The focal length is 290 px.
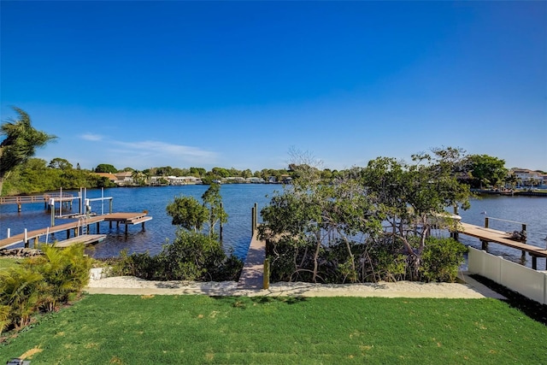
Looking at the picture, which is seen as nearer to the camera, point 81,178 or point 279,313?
point 279,313

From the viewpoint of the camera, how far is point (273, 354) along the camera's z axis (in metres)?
5.04

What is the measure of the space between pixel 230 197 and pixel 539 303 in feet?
175

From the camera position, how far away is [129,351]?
5129 millimetres

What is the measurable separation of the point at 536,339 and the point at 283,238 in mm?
6414

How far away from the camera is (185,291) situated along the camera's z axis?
26.7 ft

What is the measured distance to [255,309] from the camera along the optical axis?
6.88m

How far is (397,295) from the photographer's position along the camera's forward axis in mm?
7816

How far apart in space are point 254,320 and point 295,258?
3.17 metres

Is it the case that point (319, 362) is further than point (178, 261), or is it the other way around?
point (178, 261)

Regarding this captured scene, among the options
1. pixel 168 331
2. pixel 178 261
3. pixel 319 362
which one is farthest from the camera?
pixel 178 261

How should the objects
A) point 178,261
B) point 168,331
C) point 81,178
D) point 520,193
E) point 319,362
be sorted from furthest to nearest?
point 81,178 > point 520,193 > point 178,261 > point 168,331 > point 319,362

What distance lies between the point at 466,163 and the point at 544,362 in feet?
20.8

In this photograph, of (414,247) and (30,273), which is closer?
(30,273)

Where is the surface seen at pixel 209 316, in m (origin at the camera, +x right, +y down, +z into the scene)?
(-1.43, 3.02, 6.51)

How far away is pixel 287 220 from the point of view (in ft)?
28.3

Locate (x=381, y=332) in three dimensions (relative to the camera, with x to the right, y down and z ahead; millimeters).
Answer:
(2174, 3007, 5816)

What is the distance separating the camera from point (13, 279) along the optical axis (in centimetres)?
596

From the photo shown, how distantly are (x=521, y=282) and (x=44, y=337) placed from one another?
11437mm

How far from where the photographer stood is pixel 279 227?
8.99m

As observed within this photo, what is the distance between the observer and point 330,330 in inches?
232

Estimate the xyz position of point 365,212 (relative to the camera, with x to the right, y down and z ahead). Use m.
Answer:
(2.84, 0.93, 8.95)

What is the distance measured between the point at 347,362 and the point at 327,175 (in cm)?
750
